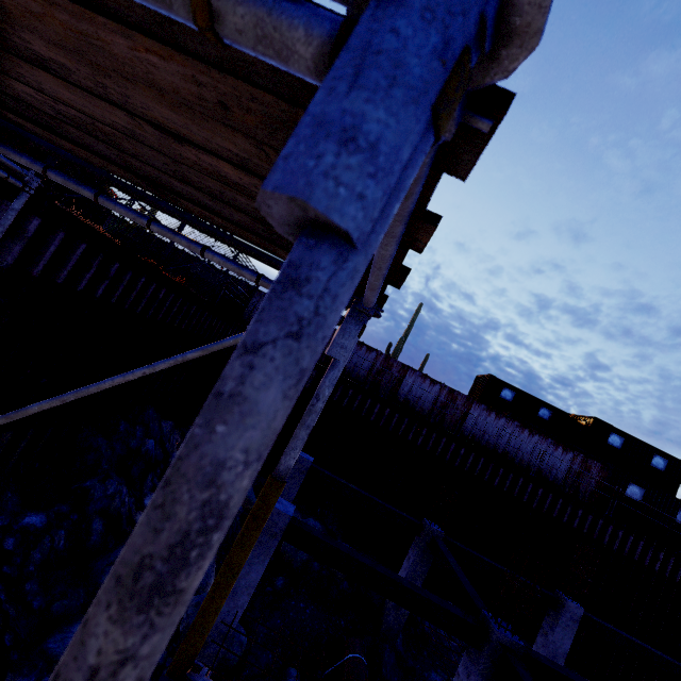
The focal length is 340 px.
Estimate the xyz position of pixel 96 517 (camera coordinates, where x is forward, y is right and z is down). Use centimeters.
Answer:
(837, -600, 435)

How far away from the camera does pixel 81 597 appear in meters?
7.30

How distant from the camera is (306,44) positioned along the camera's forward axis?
0.35 metres

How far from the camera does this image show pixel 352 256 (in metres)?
0.32

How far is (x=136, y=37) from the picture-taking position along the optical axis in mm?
728

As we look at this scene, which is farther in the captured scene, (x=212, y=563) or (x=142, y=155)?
(x=212, y=563)

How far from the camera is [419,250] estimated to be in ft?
3.27

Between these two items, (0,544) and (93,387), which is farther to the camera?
(0,544)

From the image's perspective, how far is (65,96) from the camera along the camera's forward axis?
1.24 m

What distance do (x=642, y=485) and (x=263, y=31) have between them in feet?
84.2

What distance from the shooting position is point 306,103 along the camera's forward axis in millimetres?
672

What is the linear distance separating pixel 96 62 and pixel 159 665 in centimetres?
1063

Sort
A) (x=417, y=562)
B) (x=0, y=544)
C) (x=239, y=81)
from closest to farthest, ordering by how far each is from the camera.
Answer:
(x=239, y=81) → (x=0, y=544) → (x=417, y=562)

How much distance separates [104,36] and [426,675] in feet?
51.9

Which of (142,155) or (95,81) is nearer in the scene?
(95,81)

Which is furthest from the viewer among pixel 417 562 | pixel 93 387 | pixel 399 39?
pixel 417 562

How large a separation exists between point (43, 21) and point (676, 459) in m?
30.5

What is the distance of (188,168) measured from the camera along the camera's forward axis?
1.30m

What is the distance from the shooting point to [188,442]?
11.5 inches

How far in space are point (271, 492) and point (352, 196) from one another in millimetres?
1695

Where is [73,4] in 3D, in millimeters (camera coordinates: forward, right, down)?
(726, -568, -716)

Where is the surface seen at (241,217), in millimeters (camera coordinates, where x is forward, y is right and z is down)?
(1531, -447, -553)

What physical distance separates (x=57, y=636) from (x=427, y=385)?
1656 centimetres
